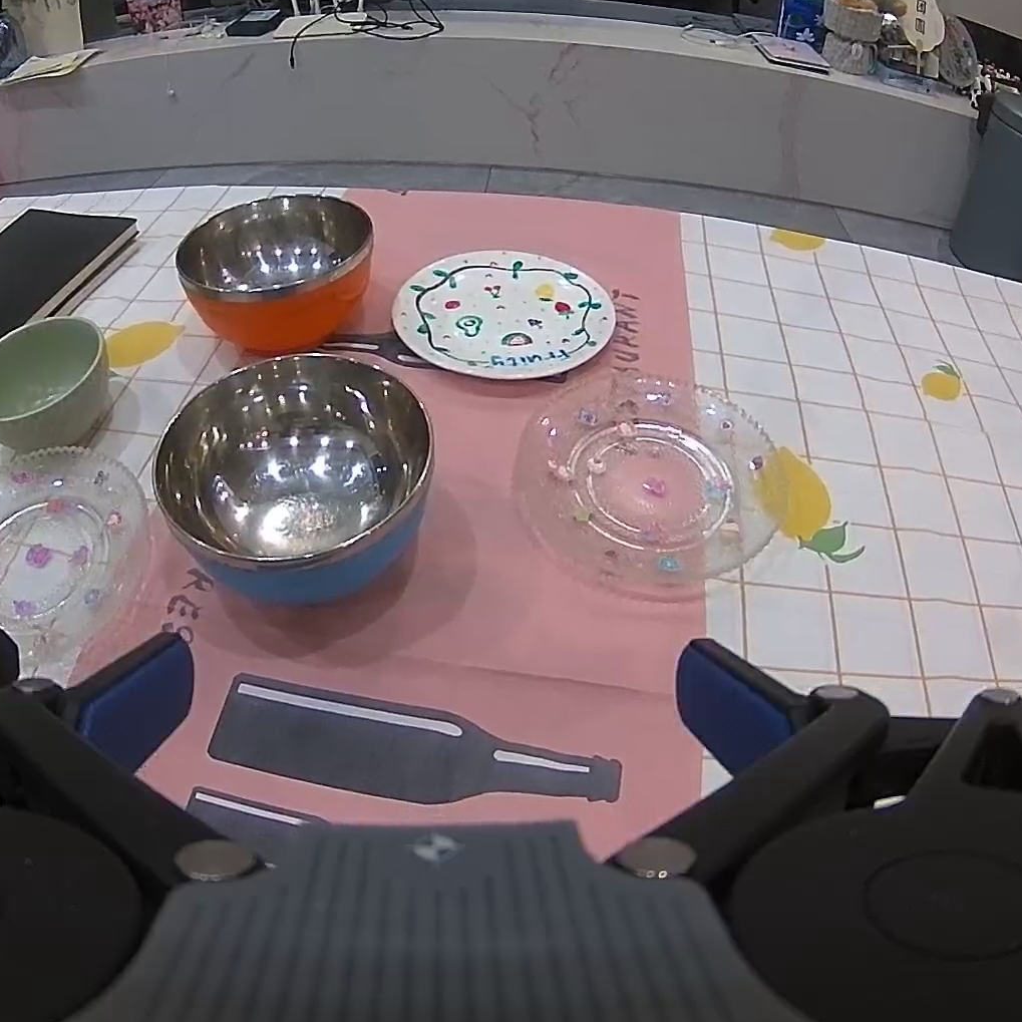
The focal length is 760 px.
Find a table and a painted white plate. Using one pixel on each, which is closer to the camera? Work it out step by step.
Table: pixel (951, 411), depth ~ 42.5 cm
Painted white plate: pixel (505, 316), depth ~ 48.9 cm
Depths: 42.5 < 48.9
Answer: table
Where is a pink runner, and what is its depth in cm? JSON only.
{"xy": [531, 610], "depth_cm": 34.5}
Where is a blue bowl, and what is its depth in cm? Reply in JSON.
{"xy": [294, 479], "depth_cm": 36.1}
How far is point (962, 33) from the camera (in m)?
1.210
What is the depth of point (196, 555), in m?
0.297
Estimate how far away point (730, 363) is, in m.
0.462
